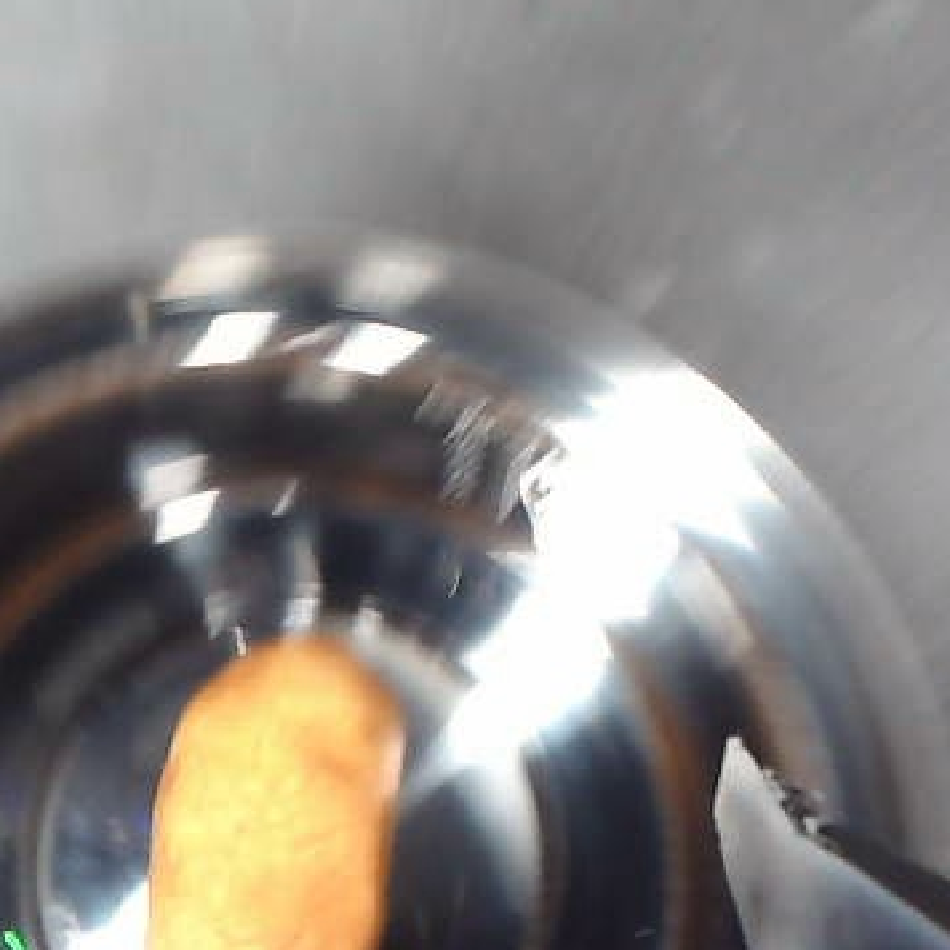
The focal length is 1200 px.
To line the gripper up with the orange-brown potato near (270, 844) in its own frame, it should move 1 centimetre left and 7 centimetres down.
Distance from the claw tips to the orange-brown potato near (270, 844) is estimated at 11 centimetres.
